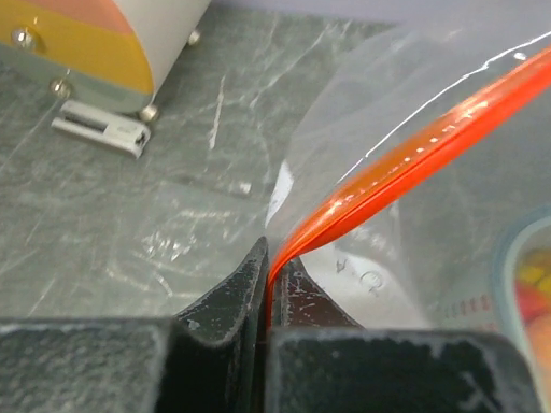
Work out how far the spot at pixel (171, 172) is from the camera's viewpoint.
49.8 centimetres
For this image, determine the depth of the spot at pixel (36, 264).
45.7 centimetres
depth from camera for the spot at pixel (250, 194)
49.4 centimetres
